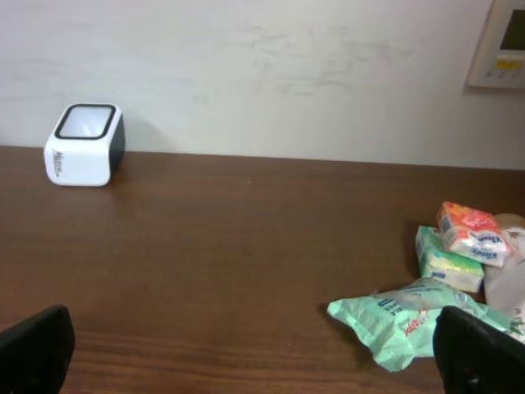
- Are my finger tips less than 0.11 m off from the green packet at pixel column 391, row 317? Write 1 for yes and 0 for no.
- 0
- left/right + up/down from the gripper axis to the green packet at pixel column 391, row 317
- right 0.107 m and down 0.123 m
